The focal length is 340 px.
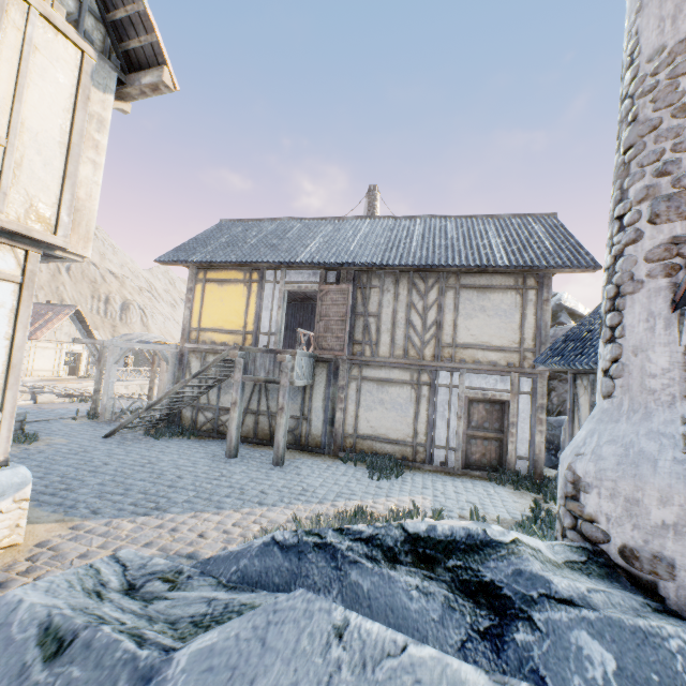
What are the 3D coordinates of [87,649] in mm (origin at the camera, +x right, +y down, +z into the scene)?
(-984, 1178, 1320)

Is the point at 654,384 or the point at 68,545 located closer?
the point at 654,384

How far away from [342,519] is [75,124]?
7212mm

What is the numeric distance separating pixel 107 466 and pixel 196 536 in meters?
4.17

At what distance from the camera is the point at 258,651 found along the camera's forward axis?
1345mm

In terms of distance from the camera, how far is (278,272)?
37.9 feet

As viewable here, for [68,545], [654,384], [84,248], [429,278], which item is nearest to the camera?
[654,384]

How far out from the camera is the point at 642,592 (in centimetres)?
212

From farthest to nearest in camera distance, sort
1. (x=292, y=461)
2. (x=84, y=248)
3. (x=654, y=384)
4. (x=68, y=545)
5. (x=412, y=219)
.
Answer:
(x=412, y=219) > (x=292, y=461) > (x=84, y=248) > (x=68, y=545) > (x=654, y=384)

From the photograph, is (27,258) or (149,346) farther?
(149,346)

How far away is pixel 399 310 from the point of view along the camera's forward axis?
1051cm

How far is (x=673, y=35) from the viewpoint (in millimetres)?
2588

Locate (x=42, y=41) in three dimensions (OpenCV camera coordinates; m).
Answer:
(-3.94, -3.95, 4.49)

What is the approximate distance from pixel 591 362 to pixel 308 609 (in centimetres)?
493

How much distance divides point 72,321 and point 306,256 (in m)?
27.7

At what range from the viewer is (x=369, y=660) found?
1.33 metres

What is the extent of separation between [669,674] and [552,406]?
12073mm

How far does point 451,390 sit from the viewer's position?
9906 millimetres

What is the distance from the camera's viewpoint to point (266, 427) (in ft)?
36.4

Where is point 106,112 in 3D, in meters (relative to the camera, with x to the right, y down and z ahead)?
(-3.68, -3.59, 5.34)

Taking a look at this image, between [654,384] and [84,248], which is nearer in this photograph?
[654,384]

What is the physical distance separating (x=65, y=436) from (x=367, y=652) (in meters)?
12.1

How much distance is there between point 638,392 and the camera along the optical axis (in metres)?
2.44
